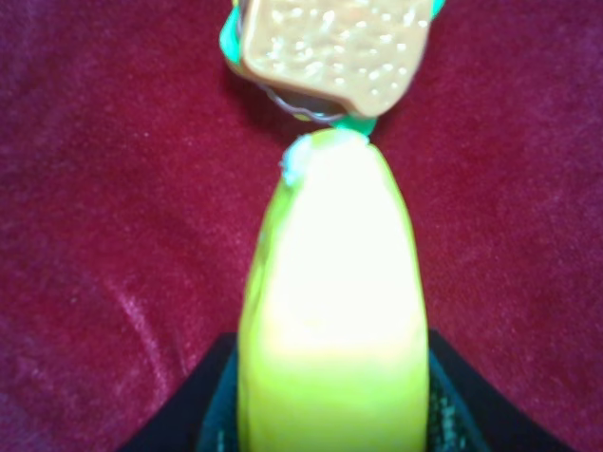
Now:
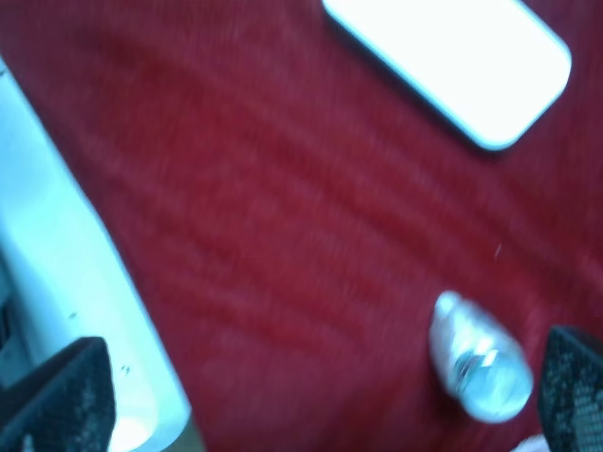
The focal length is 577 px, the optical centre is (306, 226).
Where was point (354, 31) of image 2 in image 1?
out of view
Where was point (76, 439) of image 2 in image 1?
on the gripper
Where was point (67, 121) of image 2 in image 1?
out of view
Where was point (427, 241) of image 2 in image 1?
out of view
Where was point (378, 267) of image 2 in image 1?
out of view
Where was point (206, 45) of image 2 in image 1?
out of view
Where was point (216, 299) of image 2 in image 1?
out of view
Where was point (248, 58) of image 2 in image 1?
out of view
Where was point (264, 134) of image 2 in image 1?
out of view
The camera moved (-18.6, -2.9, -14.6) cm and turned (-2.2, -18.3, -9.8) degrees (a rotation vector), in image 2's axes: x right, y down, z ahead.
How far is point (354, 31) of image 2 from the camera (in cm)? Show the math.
Match in image 1: out of view, so can't triangulate
Depth by eye ≈ 31.7 cm
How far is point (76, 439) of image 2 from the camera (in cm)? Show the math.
Match in image 1: it moves with the camera, so can't triangulate
Depth by eye ≈ 11.0 cm
